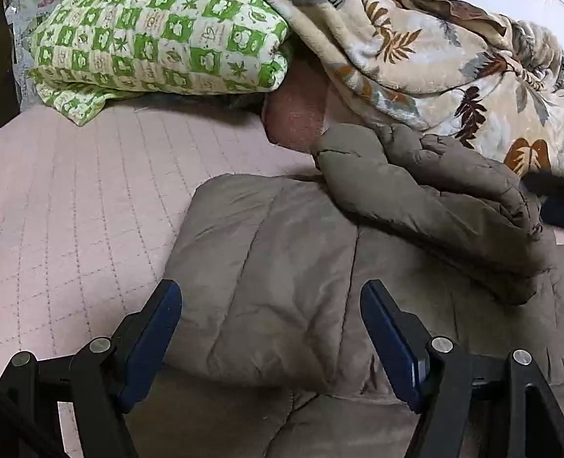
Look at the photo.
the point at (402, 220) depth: 202 mm
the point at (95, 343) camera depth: 72 mm
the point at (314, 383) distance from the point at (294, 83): 418 mm
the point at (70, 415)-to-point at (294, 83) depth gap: 291 mm
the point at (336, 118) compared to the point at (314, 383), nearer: the point at (314, 383)
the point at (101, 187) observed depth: 309 mm
